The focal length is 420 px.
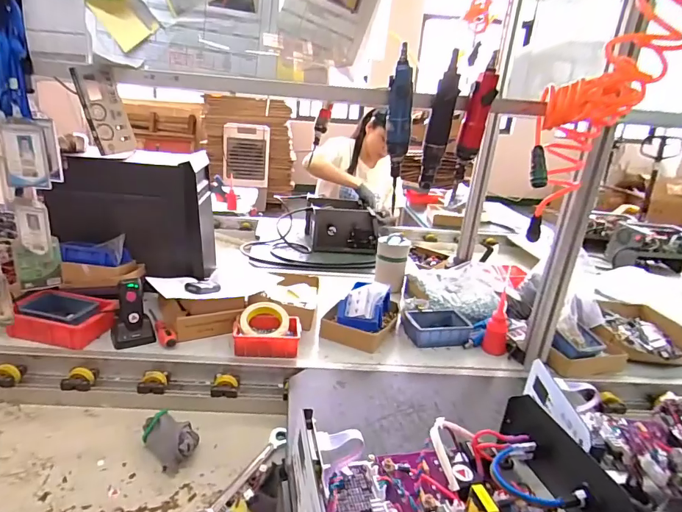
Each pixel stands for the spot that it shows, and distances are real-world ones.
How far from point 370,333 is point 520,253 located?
1.359 m

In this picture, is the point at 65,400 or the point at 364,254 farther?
the point at 364,254

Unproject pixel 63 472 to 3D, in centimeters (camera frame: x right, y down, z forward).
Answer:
(-46.9, 36.5, 66.8)

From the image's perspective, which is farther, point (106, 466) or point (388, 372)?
point (388, 372)

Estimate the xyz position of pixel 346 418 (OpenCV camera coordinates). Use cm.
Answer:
(0.8, 28.7, 73.8)

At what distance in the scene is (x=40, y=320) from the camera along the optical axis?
0.844 m

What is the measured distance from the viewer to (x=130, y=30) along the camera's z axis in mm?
646

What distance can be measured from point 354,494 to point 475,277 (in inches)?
35.75

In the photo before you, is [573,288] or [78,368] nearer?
[78,368]

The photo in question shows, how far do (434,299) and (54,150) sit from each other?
0.921 m

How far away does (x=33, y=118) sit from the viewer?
26.13 inches

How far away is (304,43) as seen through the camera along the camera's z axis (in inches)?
27.50

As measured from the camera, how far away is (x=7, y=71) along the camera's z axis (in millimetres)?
636

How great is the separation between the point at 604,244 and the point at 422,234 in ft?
2.575

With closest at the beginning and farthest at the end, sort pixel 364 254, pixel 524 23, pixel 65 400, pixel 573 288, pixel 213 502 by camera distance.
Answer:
pixel 213 502
pixel 65 400
pixel 573 288
pixel 524 23
pixel 364 254

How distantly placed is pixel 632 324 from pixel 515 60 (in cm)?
80.1

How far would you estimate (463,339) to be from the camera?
1034mm

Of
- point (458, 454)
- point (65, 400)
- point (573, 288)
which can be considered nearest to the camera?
point (458, 454)

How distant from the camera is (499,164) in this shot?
2.618 metres

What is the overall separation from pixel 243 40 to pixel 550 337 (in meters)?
0.856

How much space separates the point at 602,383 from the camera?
0.928 metres

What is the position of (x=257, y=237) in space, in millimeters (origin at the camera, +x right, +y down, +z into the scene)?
(-353, -78, 1723)

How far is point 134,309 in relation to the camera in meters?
0.886
